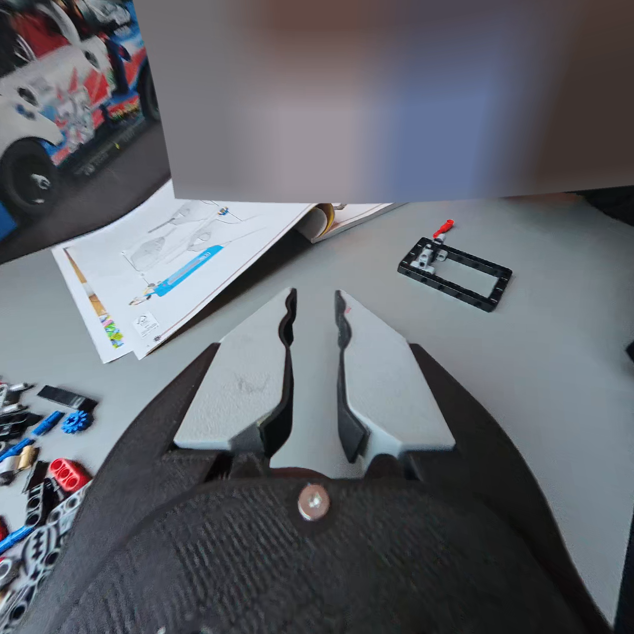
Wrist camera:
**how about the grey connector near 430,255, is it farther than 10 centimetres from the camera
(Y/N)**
Y

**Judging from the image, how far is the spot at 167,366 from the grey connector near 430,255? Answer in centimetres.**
Roughly 23.8 centimetres

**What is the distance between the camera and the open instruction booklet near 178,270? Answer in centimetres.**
Roughly 24.7 centimetres

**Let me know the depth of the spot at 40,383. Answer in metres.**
Roughly 0.191 metres

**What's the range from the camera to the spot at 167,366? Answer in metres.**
Roughly 0.198 metres

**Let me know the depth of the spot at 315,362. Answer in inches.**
Roughly 7.8 inches

